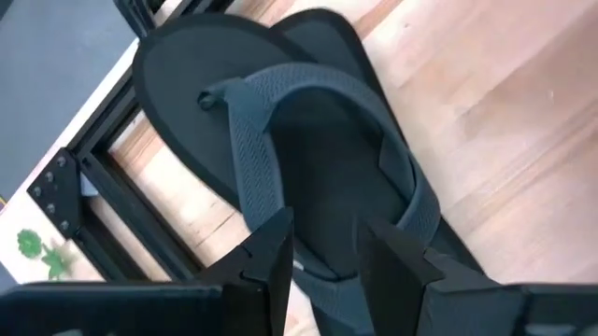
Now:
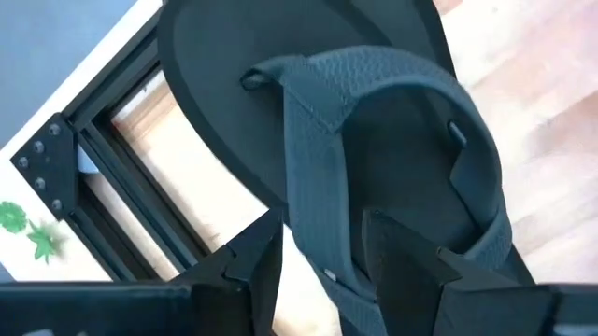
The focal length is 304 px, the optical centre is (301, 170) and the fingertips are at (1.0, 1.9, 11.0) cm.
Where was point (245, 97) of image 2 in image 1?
[204, 116]
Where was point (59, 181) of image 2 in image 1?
[66, 205]
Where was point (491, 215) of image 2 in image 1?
[412, 189]
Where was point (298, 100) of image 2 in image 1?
[238, 111]
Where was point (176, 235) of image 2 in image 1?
[166, 246]
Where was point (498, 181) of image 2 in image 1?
[406, 159]
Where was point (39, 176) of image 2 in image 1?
[50, 202]
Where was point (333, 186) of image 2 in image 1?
[268, 175]
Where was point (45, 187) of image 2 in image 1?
[55, 211]
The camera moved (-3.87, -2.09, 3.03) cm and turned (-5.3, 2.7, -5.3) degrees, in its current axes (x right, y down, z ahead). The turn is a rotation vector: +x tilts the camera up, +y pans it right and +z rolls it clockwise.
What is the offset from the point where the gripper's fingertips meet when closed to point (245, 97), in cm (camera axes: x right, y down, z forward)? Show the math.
Match in image 1: (204, 116)
Lens distortion: small
With the camera's turn undone = (204, 116) rotated by (5.3, -2.7, 5.3) degrees = (193, 75)
Disparity in x = 193 - 245 = -52 px
Pixels from centre = 193 - 301 = -108 px
Depth = (focal length * move right - pixels from centre * move ahead) / disparity = (304 * (-3.87) - (-108) * 3.03) / (-52) = (-1176.48 - (-327.24)) / (-52) = -849.24 / (-52) = 16.3 cm
Right of the camera = (x - centre x) * depth / focal length = (245 - 301) * 16.3 / 304 = -3.0 cm
Down from the camera = (y - centre y) * depth / focal length = (97 - 170) * 16.3 / 304 = -3.9 cm
Offset = (right, down, depth) - fingertips = (-3.0, -3.9, 16.3) - (1.0, 1.9, 11.0) = (-4.0, -5.8, 5.3) cm
Between the fingers? no
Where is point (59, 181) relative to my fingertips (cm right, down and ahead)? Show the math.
Match in image 1: (66, 205)
Lens distortion: small
With the camera's turn undone = (66, 205) rotated by (5.3, -2.7, 5.3) degrees = (42, 154)
Disparity in y = 154 - 181 = -27 px
Pixels from centre = 154 - 170 = -16 px
Depth = (focal length * move down - pixels from centre * move ahead) / disparity = (304 * (-2.09) - (-16) * 3.03) / (-27) = (-635.36 - (-48.48)) / (-27) = -586.88 / (-27) = 21.7 cm
Right of the camera: about -17.5 cm
Down from the camera: about 0.8 cm
Offset = (right, down, depth) - fingertips = (-17.5, 0.8, 21.7) - (1.0, 1.9, 11.0) = (-18.5, -1.1, 10.7) cm
Between the fingers? no
